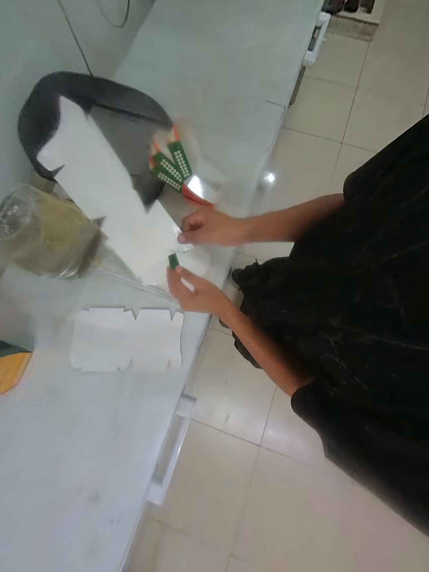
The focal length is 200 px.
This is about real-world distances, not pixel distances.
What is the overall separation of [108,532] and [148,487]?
0.12 meters

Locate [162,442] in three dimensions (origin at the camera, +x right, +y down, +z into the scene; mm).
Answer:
(-154, 462, 586)

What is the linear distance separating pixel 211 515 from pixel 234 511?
161 millimetres

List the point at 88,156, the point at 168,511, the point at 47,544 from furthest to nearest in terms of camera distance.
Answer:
the point at 168,511
the point at 47,544
the point at 88,156

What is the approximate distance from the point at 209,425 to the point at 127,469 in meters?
0.94

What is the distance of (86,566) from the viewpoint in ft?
1.60

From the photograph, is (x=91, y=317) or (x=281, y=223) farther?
(x=91, y=317)

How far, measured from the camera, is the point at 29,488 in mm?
494

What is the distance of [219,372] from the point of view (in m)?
1.43

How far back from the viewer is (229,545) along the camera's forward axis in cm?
126.0

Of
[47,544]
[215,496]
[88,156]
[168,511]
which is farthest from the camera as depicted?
[215,496]

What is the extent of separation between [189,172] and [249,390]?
4.531 feet

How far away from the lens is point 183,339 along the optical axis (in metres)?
0.62

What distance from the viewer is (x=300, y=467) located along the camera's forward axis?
125.1 centimetres

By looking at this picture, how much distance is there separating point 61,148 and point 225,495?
2.03 meters

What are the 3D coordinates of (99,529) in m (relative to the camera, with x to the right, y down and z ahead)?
(-0.296, 0.624, 0.509)

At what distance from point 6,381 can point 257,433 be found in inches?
54.39

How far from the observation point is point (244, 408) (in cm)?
137.9

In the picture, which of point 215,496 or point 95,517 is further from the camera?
point 215,496

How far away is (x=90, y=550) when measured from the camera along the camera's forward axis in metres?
0.49

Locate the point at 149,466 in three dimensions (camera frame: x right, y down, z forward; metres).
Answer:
(-0.187, 0.517, 0.568)

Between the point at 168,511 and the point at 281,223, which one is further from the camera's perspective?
the point at 168,511

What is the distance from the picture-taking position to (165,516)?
123.5 cm
